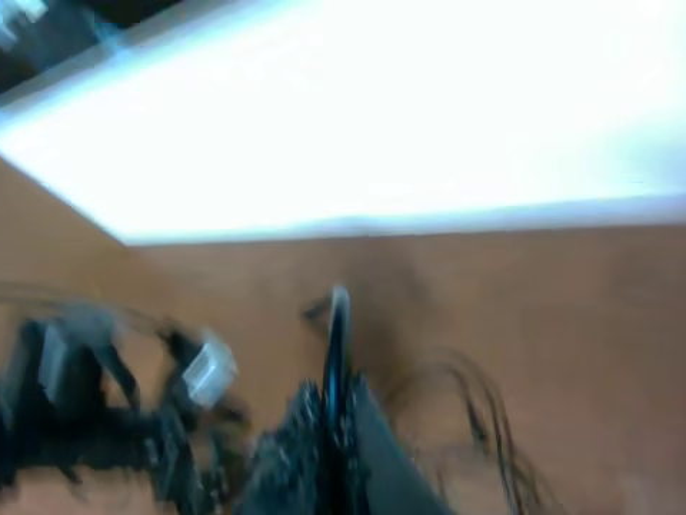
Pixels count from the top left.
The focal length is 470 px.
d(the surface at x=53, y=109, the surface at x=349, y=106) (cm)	50.3
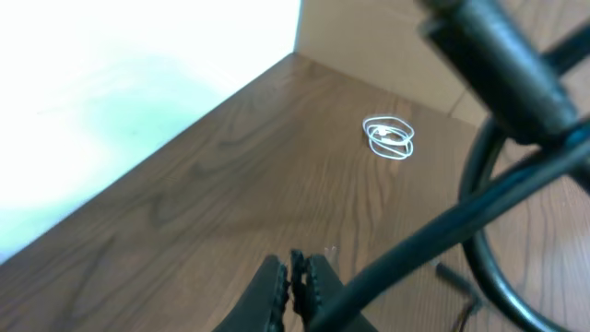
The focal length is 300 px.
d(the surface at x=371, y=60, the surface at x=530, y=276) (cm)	51.9
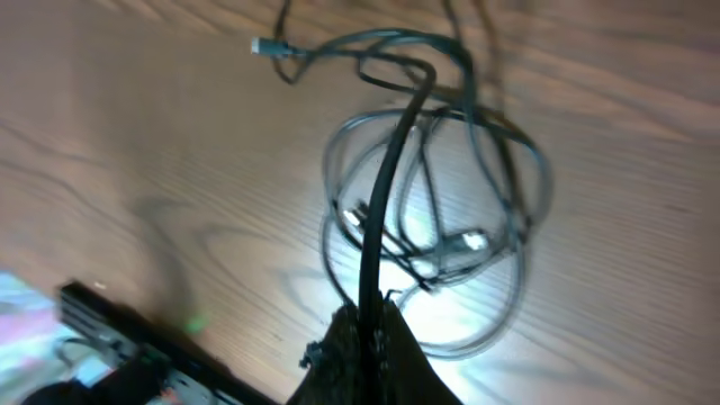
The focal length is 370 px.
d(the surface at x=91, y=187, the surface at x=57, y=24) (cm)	19.6
